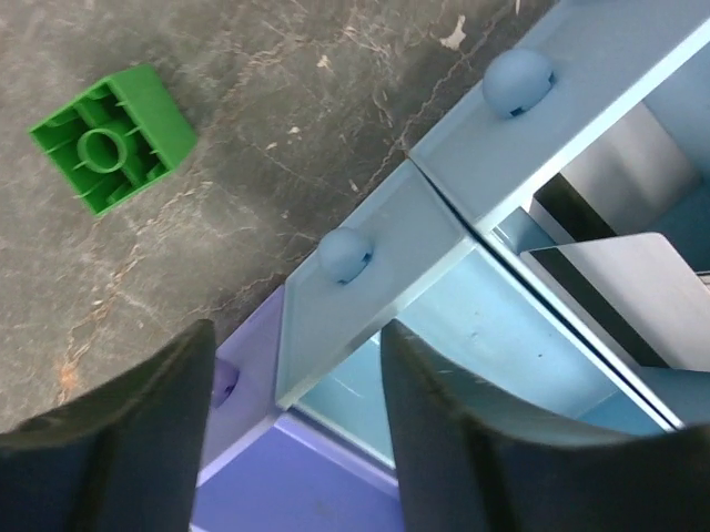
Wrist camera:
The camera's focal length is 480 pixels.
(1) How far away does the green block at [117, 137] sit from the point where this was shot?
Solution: 14 cm
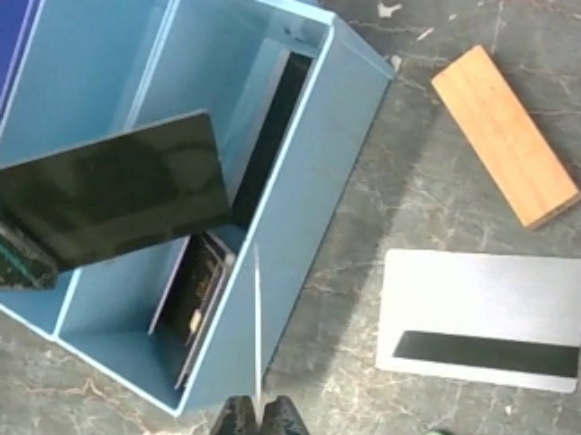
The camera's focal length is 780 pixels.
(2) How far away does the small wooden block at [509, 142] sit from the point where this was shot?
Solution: 31 cm
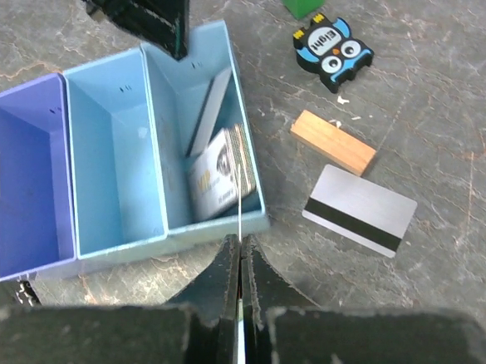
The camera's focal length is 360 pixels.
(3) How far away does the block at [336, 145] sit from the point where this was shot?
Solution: 32 cm
